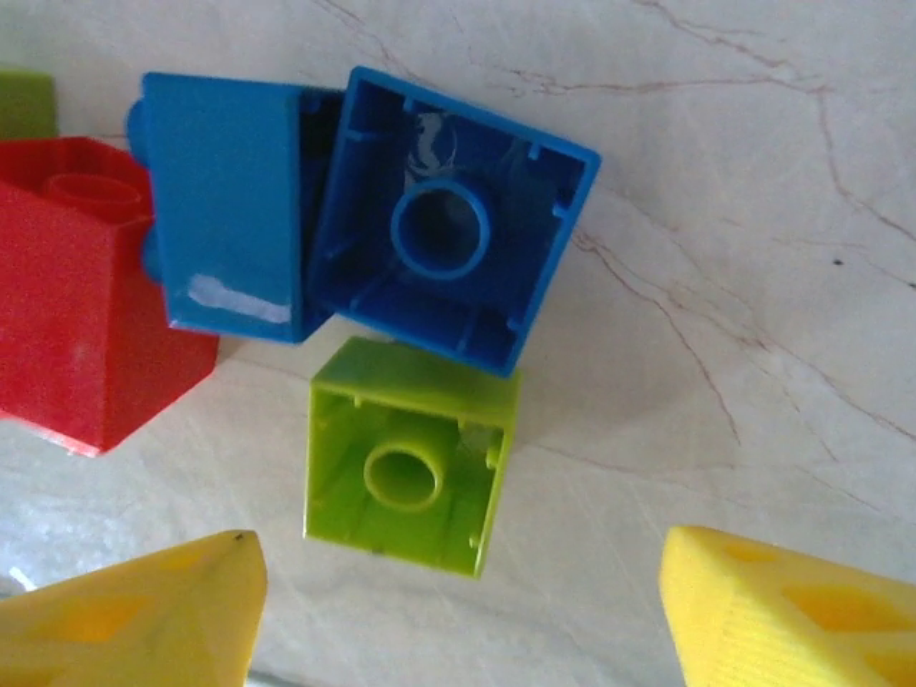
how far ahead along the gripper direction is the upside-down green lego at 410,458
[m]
0.010 m
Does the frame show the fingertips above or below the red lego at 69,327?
below
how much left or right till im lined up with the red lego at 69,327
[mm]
left: 55 mm
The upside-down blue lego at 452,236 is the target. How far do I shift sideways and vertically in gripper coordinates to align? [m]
left: 0.001 m, up: 0.048 m
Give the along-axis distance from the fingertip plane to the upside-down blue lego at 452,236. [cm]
2.0 cm
